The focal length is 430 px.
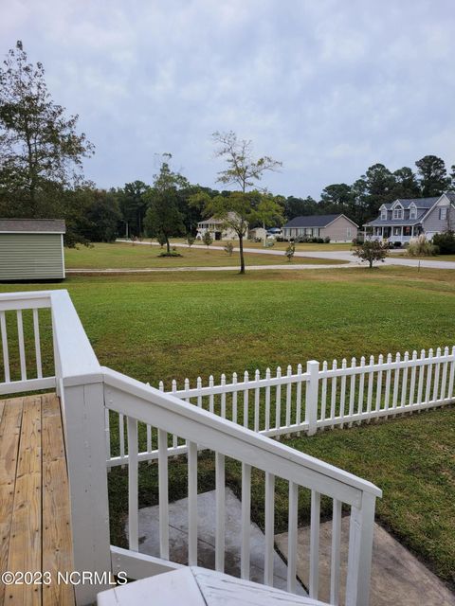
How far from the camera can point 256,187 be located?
23.4 metres

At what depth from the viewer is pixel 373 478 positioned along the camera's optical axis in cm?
395

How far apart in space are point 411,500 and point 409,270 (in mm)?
22436

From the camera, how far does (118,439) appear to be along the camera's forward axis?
4.50 m

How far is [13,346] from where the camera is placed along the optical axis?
7520mm

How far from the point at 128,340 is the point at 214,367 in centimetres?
212

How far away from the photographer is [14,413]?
3.44 meters

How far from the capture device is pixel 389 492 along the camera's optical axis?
147 inches

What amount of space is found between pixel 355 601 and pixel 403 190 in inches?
3347

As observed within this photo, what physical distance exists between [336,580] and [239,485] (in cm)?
179

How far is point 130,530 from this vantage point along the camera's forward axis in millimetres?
1604

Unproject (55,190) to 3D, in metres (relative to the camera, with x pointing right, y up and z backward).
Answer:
(-9.88, 6.45, -24.50)

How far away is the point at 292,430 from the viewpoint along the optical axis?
4871 mm

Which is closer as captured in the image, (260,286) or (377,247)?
(260,286)

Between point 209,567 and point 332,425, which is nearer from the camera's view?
point 209,567

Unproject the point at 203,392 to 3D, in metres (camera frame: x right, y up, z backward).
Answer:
(-0.24, -0.89, -4.24)

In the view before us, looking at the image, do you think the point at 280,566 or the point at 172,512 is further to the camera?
the point at 172,512

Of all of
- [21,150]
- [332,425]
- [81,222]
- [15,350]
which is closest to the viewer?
[332,425]

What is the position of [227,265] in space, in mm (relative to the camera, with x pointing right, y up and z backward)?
(33, 2646, -30141)

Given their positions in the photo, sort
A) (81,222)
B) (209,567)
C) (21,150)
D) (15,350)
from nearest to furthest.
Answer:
1. (209,567)
2. (15,350)
3. (21,150)
4. (81,222)

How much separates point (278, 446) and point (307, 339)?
22.2 ft

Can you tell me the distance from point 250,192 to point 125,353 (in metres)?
17.7

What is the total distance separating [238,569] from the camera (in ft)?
8.98
